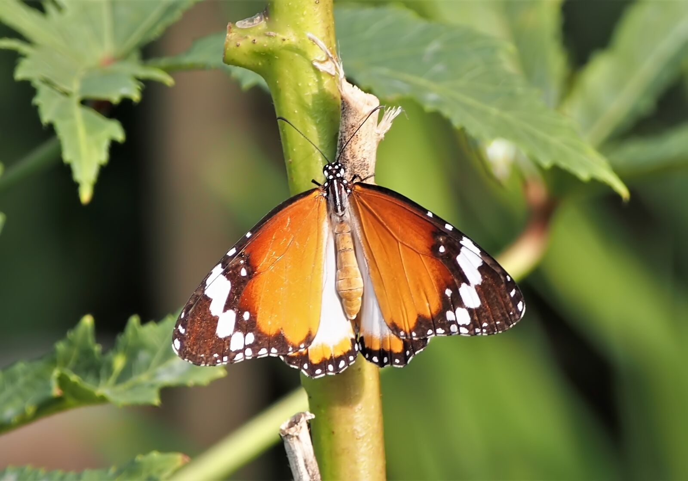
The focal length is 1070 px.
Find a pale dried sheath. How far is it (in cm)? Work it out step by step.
Pixel: (354, 119)
Edges: (315, 36), (374, 182)
Span in pixels = √((374 − 315)² + (182 − 36)²) = 157 px
Real span ≈ 2.7 cm
Depth = focal length × real span ÷ span in pixels = 1070 × 2.7 ÷ 157 = 18.4 cm
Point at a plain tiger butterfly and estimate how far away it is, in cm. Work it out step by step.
Pixel: (345, 285)
Edges: (183, 307), (499, 266)
Span in pixels = √((499 − 183)² + (307 − 266)²) = 319 px
Real span ≈ 6.9 cm
Depth = focal length × real span ÷ span in pixels = 1070 × 6.9 ÷ 319 = 23.1 cm
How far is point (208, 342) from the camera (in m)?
0.218
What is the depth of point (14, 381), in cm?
22.7
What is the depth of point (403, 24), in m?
0.245
